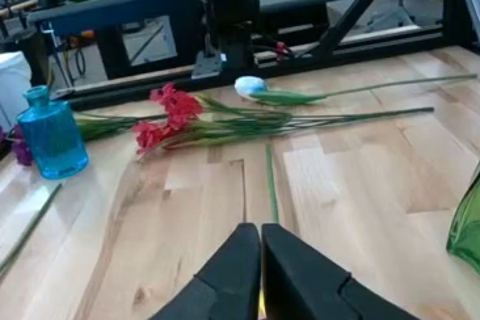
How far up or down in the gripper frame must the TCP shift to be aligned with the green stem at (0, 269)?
Down 6.4 in.

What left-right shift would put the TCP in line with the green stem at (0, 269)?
Left 8.3 in.

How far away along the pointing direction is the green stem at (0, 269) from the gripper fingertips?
9.1 in.

